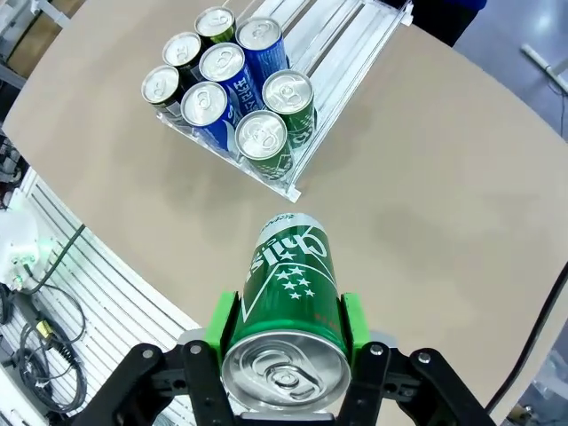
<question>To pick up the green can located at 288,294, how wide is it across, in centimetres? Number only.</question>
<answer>4.2</answer>
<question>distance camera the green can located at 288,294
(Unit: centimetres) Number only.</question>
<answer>12.2</answer>
